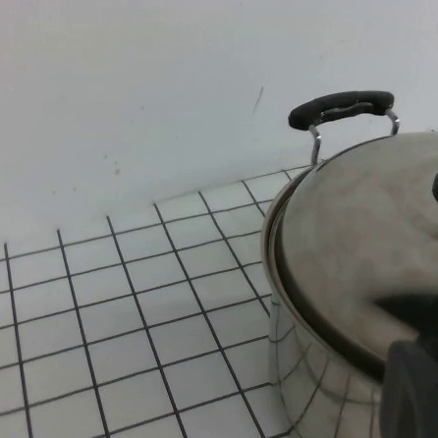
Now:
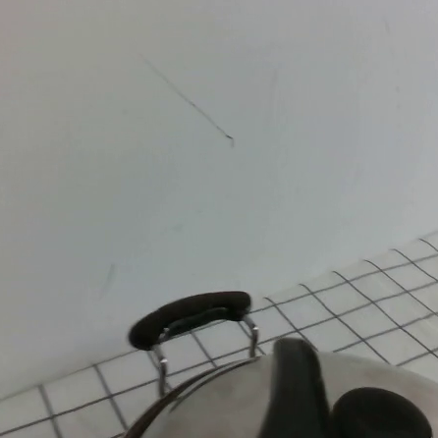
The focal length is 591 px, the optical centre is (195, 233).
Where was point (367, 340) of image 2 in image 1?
out of view
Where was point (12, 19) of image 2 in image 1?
out of view
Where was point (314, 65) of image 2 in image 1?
out of view
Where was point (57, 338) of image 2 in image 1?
[215, 150]
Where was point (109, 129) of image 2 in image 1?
out of view
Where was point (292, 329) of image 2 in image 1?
hidden
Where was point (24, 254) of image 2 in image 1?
[195, 69]
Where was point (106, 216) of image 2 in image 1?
[264, 39]
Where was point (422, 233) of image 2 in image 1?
out of view
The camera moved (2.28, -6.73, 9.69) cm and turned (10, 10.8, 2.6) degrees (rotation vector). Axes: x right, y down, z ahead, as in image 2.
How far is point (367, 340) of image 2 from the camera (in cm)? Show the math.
In image 1: out of view, so can't triangulate
Depth ~ 61.8 cm
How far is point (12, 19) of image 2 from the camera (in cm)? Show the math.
In image 1: out of view, so can't triangulate
Depth ~ 36.5 cm
